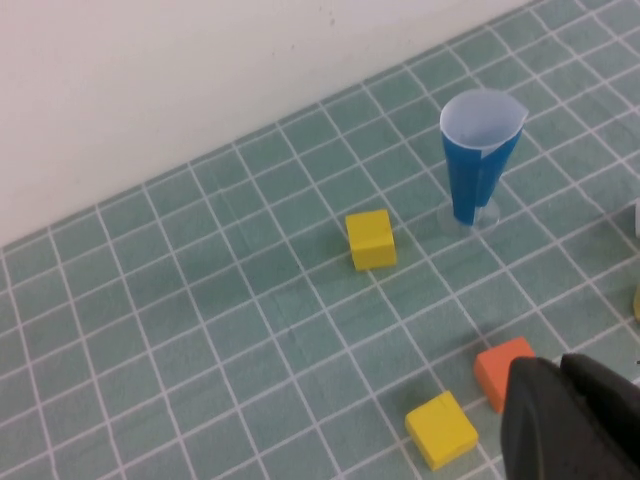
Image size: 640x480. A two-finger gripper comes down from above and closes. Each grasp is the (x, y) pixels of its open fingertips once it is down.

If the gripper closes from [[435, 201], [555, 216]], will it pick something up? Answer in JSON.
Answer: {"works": false, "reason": "misses"}

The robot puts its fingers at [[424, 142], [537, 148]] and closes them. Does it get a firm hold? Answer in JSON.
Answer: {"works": true}

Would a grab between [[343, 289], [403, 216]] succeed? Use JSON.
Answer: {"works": false, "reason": "blocked"}

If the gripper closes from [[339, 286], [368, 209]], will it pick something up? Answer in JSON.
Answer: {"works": true}

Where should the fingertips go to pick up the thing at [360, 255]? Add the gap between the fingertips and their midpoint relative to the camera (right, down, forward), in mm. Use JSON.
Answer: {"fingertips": [[339, 252], [405, 242]], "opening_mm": 58, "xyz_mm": [44, 1, 528]}

